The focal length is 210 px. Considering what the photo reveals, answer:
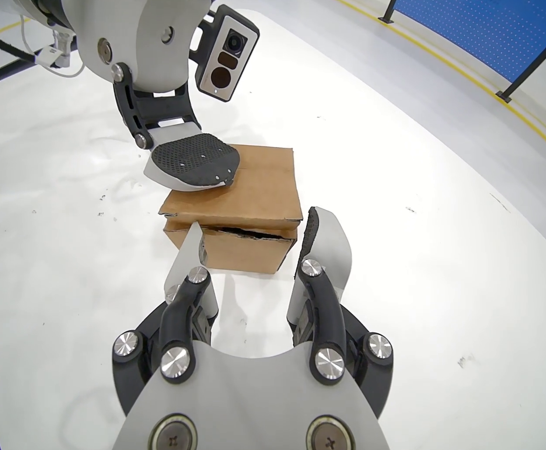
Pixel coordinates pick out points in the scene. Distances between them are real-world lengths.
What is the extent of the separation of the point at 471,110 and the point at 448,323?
6.894 feet

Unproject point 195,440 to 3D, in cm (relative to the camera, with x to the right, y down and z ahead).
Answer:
(-1.8, 5.1, 4.6)

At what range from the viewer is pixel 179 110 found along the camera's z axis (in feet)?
0.431

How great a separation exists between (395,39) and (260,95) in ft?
8.046

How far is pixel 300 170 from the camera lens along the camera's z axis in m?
0.260

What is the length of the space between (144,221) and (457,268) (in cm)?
34.0

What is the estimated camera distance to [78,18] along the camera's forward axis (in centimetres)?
9.2

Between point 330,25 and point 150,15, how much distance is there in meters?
2.487

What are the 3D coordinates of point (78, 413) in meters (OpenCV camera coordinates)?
(-0.150, 0.146, 0.142)

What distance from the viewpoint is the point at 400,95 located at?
1.469 m

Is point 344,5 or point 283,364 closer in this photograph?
point 283,364

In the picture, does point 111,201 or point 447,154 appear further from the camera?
point 447,154

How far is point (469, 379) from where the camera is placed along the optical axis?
18.2 cm

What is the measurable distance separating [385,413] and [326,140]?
29.3 cm

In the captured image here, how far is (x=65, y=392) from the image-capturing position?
147mm

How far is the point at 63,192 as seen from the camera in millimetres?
216

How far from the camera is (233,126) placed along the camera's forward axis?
28.0cm

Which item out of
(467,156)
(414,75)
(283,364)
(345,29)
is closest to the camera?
(283,364)

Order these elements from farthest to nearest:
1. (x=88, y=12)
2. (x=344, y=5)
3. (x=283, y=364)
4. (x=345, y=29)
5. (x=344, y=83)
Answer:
(x=344, y=5)
(x=345, y=29)
(x=344, y=83)
(x=88, y=12)
(x=283, y=364)

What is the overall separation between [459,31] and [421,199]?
2.686 metres

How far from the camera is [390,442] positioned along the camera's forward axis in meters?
0.157

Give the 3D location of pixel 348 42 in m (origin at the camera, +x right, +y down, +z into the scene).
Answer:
(0.640, -1.552, 1.706)

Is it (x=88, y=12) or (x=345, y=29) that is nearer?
(x=88, y=12)
